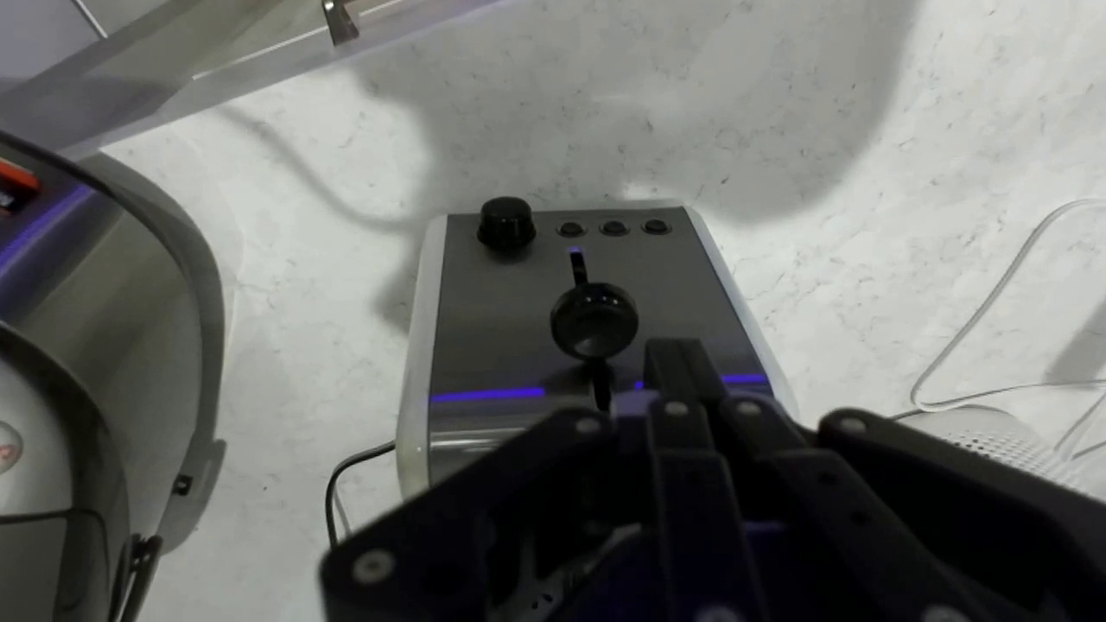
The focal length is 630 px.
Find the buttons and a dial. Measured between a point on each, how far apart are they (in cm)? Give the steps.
Buttons: at (614, 228), depth ≈ 32.5 cm
Dial: at (507, 223), depth ≈ 30.3 cm
Gap across the image ≈ 5.3 cm
Depth gap = 32.5 − 30.3 = 2.2 cm
Distance = √(gap across the image² + depth gap²) = √(5.3² + 2.2²) = 5.7 cm
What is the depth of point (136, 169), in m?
0.332
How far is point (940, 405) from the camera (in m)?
0.514
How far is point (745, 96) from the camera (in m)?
0.342
